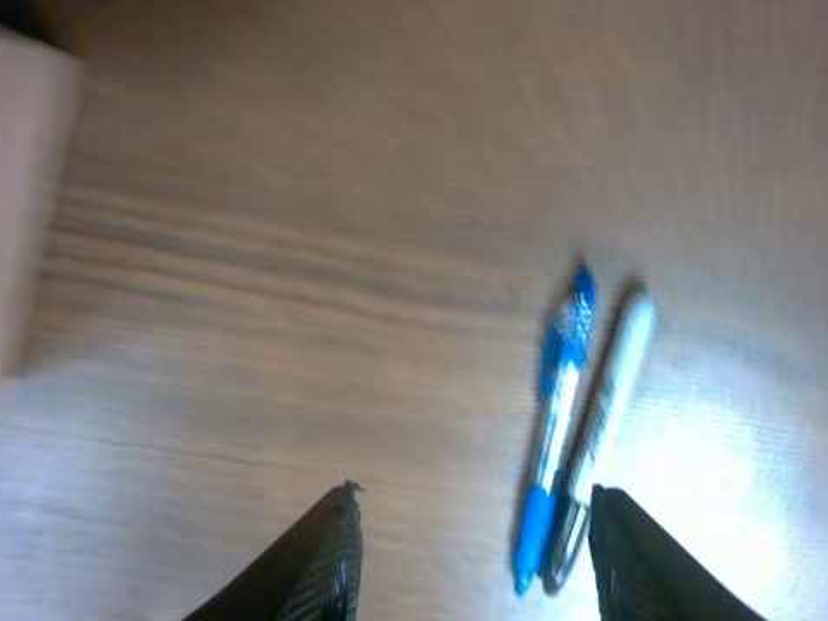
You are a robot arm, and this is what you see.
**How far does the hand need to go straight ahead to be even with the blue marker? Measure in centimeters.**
12.1 cm.

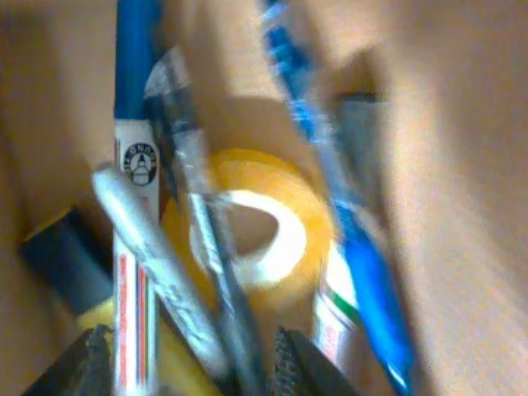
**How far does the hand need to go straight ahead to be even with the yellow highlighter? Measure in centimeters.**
6.5 cm.

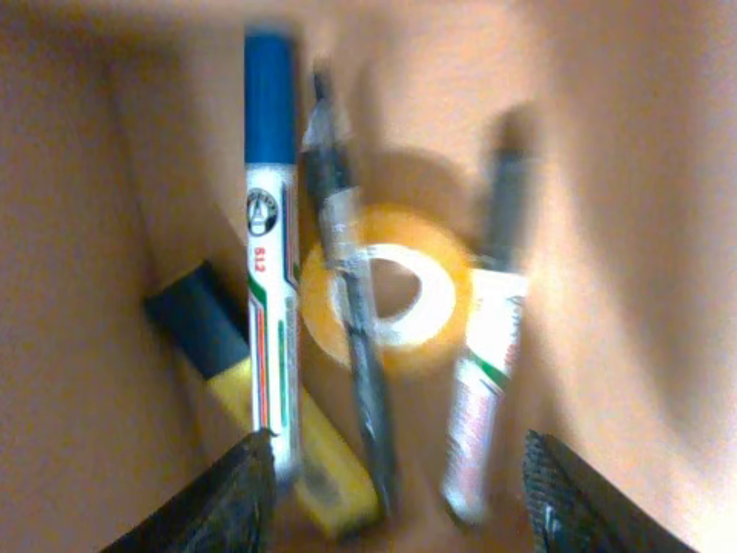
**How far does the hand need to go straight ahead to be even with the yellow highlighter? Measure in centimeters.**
6.4 cm.

